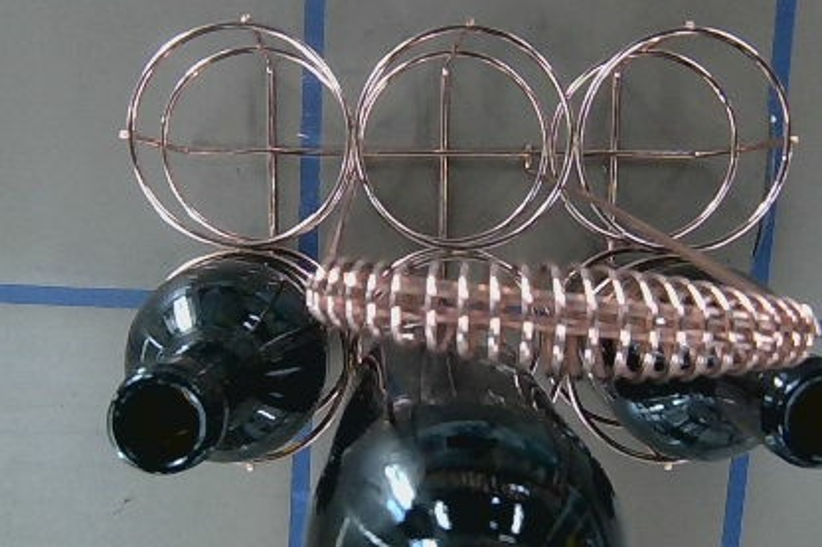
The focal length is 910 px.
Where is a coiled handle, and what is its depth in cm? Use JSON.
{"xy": [570, 312], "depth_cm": 15.5}
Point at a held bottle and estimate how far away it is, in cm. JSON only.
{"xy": [461, 540], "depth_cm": 17.4}
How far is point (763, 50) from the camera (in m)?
0.467
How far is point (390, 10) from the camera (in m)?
0.458
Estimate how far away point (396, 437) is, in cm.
19.9
